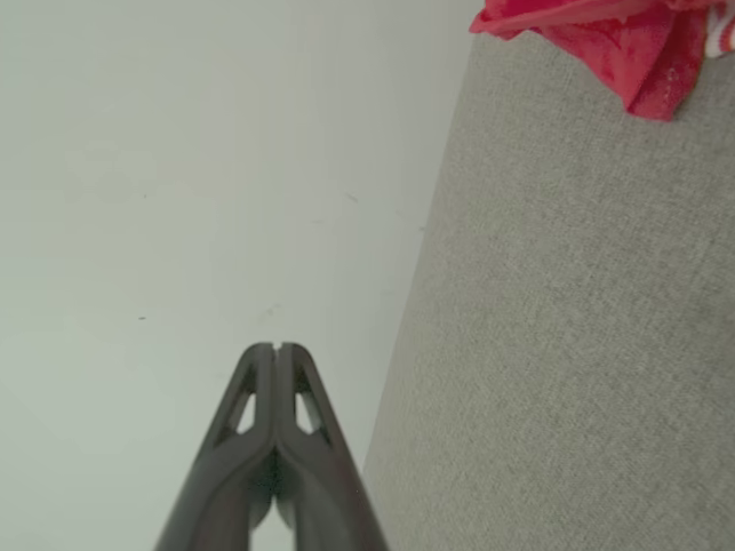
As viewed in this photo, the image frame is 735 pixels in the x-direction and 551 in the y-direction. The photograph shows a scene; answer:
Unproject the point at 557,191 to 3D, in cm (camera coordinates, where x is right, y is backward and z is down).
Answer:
(7.5, -24.4, -3.3)

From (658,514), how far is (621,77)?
139 mm

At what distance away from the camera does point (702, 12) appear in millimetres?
182

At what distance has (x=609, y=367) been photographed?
19.8cm

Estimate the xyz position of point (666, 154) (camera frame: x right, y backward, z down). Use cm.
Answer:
(9.0, -18.9, -3.6)

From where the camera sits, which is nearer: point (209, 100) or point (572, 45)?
point (572, 45)

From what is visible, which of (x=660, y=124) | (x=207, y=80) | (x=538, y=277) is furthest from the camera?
(x=207, y=80)

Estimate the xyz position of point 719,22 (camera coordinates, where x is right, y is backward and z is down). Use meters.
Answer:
(0.098, -0.177, -0.070)

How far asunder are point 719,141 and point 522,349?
0.112 meters

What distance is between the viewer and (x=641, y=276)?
0.190 m

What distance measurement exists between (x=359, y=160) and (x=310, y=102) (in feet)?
0.260

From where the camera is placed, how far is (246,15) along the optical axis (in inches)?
22.14

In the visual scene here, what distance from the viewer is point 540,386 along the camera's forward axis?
0.238 meters

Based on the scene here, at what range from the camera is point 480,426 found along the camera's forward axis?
0.289m

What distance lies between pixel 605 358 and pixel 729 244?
0.181ft

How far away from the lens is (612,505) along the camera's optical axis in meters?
0.189

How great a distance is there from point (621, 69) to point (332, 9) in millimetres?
436

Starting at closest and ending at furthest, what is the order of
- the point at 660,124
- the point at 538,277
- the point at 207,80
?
the point at 660,124, the point at 538,277, the point at 207,80

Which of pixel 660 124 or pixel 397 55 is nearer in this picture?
pixel 660 124

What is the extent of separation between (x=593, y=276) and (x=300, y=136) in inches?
16.99

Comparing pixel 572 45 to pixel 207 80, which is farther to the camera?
pixel 207 80

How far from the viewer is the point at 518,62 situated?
30.1cm

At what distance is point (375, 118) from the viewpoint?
0.619 metres
